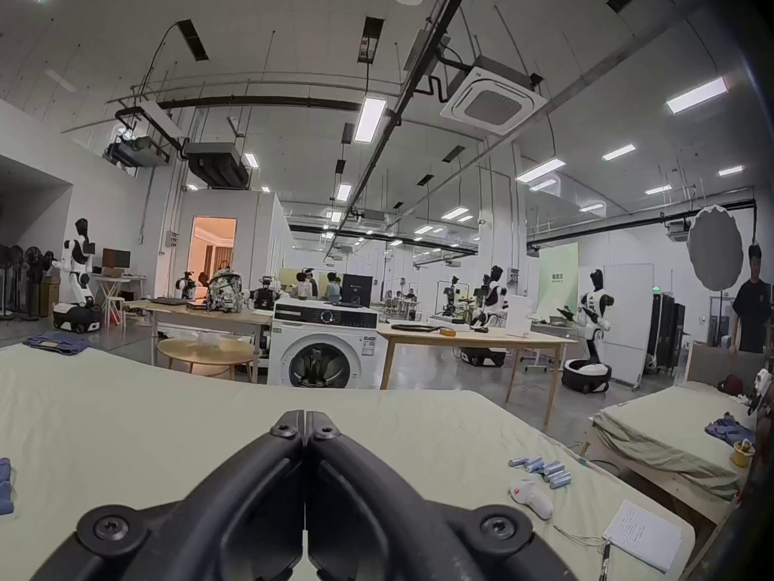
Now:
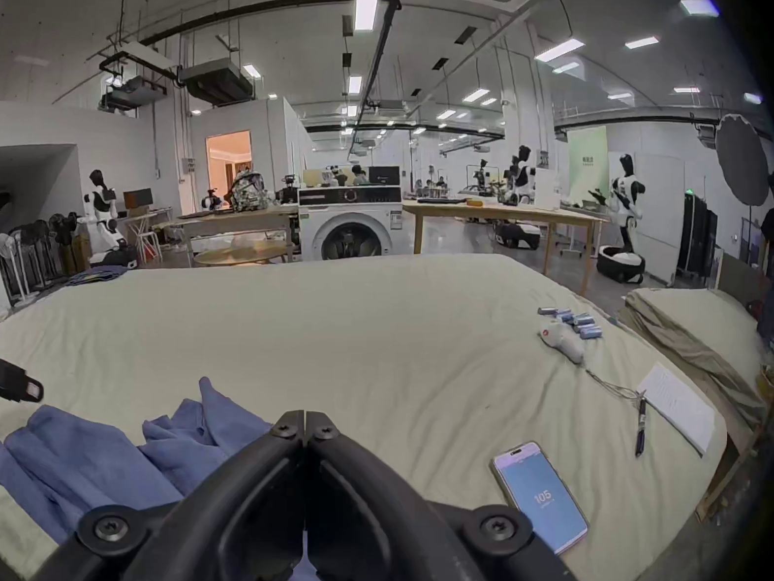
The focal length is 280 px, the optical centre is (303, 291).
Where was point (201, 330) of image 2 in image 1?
[159, 460]
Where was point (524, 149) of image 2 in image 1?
[496, 270]
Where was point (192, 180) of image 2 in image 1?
[172, 255]
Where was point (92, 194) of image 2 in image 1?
[73, 242]
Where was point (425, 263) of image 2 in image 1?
[398, 406]
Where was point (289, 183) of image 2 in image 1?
[265, 285]
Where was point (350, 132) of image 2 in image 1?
[330, 236]
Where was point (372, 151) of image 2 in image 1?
[348, 257]
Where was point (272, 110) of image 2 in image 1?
[262, 203]
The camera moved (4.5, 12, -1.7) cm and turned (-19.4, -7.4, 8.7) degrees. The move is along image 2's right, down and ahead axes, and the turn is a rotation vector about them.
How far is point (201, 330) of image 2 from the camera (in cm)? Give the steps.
Same point in image 1: (159, 460)
Lens distortion: too large to triangulate
Estimated depth ≈ 61.1 cm
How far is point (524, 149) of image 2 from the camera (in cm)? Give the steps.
Same point in image 1: (496, 270)
Lens distortion: too large to triangulate
Estimated depth ≈ 292.3 cm
